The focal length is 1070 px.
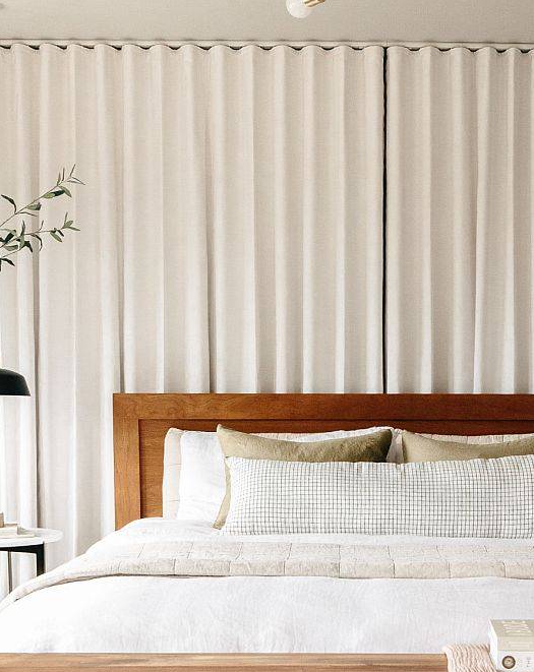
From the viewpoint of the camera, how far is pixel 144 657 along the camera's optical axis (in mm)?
2472

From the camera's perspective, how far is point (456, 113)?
4.57 meters

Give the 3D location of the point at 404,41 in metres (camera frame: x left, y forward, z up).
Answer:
(-0.58, 4.55, 1.24)

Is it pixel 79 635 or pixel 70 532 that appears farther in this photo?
pixel 70 532

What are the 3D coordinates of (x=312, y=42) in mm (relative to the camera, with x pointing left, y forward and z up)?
(-201, 4617, 1239)

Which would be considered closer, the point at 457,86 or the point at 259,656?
the point at 259,656

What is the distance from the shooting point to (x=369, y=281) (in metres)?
4.60

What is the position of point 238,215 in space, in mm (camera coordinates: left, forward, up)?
(114, 4668, 514)

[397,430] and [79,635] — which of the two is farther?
[397,430]

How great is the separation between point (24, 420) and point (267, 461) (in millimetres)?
1222

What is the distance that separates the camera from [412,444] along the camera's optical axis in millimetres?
4144

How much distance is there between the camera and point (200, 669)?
7.77 ft

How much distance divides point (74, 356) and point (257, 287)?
829 mm

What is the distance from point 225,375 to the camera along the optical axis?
4.66m

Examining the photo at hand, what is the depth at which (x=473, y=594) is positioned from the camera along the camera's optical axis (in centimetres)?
274

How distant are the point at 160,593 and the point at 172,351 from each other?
197 centimetres

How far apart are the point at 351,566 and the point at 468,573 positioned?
34 cm

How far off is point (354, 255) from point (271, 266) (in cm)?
36

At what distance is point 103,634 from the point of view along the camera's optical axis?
265 cm

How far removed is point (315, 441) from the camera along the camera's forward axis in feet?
13.7

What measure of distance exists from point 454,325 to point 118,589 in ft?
7.20
